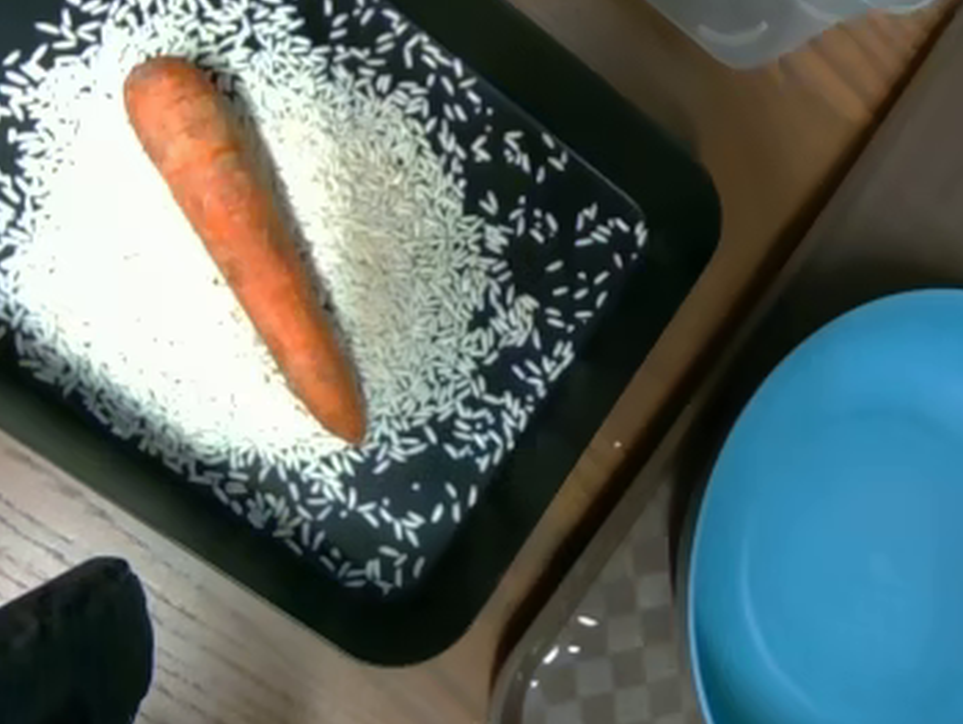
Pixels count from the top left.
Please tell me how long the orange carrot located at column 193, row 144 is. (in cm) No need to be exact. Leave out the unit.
13
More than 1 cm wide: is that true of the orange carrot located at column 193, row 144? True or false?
True
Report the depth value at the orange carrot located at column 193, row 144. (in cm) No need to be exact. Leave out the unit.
26
